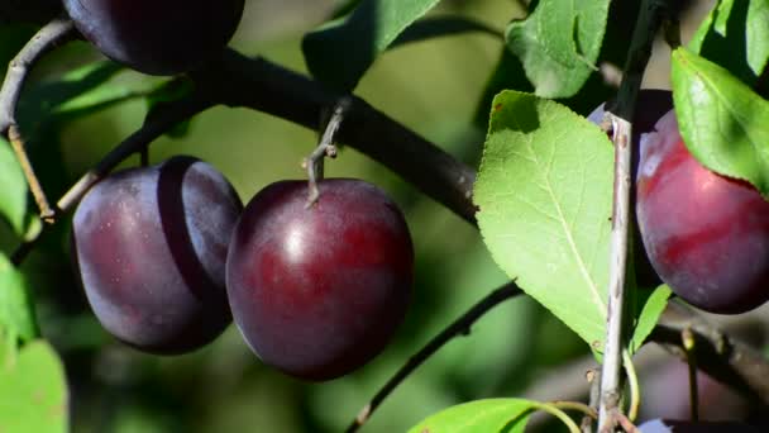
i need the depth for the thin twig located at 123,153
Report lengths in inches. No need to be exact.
17 inches
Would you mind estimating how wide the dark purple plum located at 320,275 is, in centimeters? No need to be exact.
4 centimeters
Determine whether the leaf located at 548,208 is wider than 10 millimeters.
Yep
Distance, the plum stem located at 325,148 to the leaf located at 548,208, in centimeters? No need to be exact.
5 centimeters
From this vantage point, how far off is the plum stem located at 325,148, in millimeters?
398 millimeters
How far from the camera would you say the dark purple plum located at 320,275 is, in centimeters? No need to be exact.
40 centimeters
